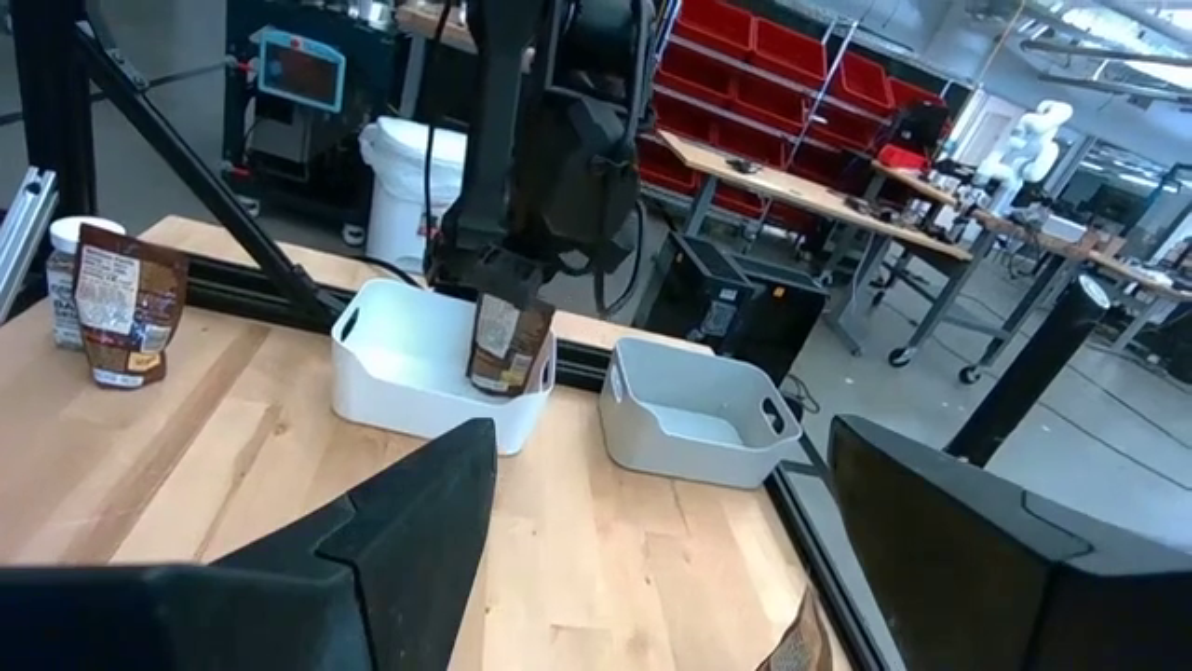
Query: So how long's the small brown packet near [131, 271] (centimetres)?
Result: 12.1 cm
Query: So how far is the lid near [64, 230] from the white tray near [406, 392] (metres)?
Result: 0.287 m
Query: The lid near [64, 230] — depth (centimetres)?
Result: 46.0 cm
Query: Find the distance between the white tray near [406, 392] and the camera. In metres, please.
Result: 0.496 m
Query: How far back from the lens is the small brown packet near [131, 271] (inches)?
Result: 18.1 in
